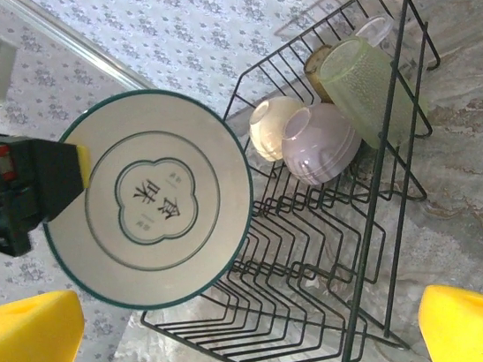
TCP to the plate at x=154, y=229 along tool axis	19.6 centimeters.
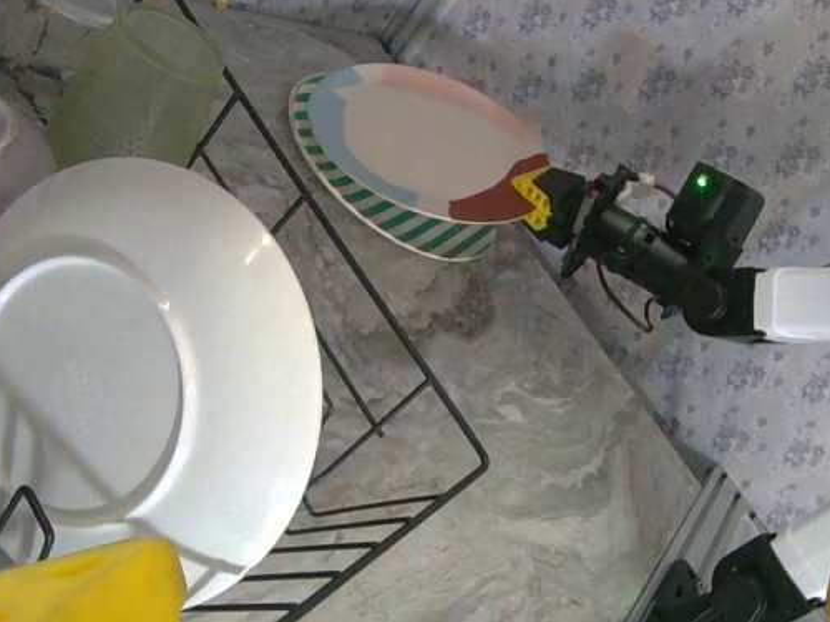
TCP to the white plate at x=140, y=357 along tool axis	15.4 centimeters.
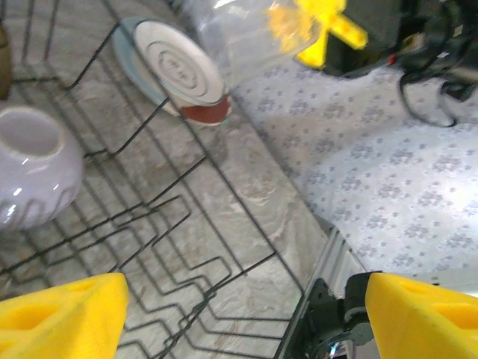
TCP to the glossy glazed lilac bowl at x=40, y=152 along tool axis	14.9 centimeters.
